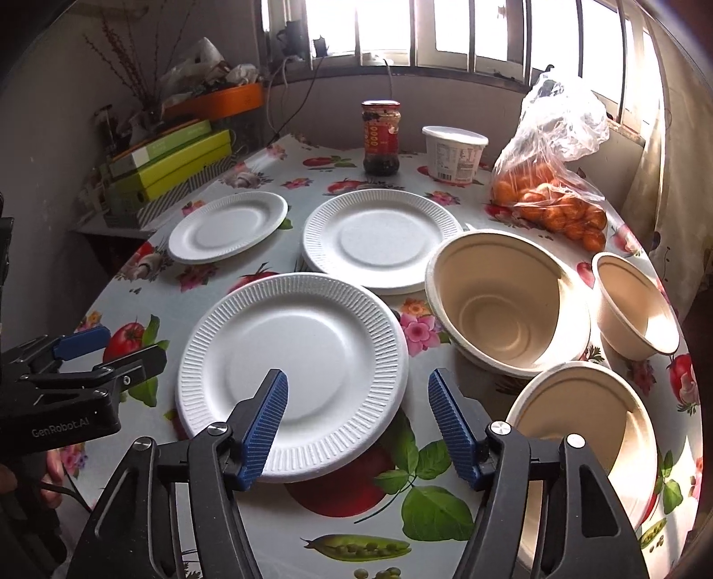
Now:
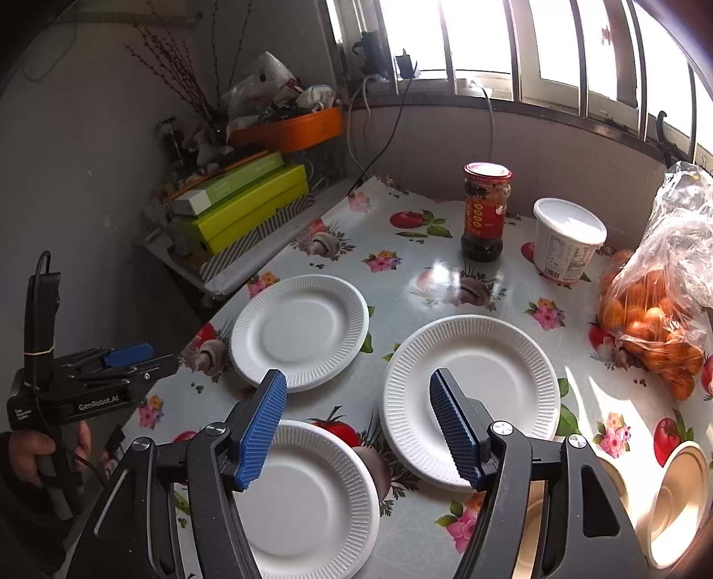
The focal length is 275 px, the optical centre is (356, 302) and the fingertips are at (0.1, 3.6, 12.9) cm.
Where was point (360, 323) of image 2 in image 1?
[280, 209]
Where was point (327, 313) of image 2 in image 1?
[252, 213]
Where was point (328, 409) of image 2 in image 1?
[256, 266]
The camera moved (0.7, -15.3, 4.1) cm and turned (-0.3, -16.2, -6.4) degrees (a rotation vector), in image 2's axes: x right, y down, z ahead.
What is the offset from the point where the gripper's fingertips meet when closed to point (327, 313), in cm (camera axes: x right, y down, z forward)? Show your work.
Match in image 1: (252, 213)
Lens distortion: too large to triangulate
Depth ≈ 34.2 cm
Right of the camera = (x − centre x) × depth / focal length = (327 − 356) × 34.2 / 275 = -3.6 cm
Down from the camera = (y − centre y) × depth / focal length = (313 − 302) × 34.2 / 275 = 1.4 cm
From the fingertips = (right, down, depth) − fingertips = (-3.6, 1.4, 34.2) − (0.1, 3.6, 12.9) = (-3.7, -2.2, 21.3) cm
Is that point where the fingertips would close? no
